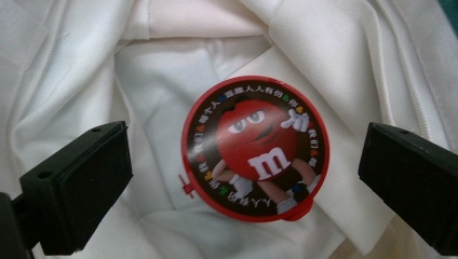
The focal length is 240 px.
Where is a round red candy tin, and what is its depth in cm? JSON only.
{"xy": [255, 146], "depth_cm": 9.8}
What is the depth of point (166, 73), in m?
0.183
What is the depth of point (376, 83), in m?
0.141
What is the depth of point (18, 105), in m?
0.117
